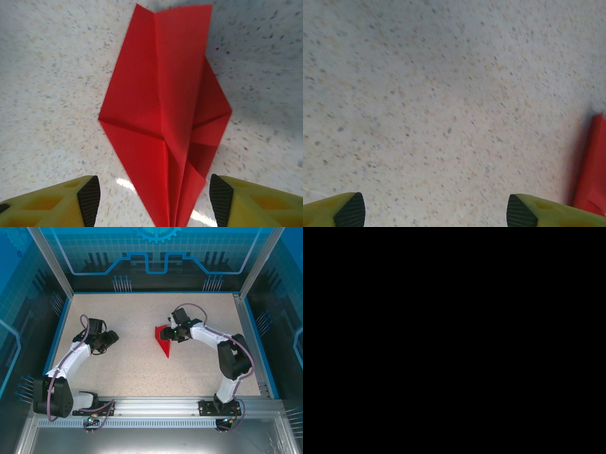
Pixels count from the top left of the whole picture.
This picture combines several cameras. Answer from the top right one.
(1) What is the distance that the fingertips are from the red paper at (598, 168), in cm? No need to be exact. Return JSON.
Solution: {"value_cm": 31}
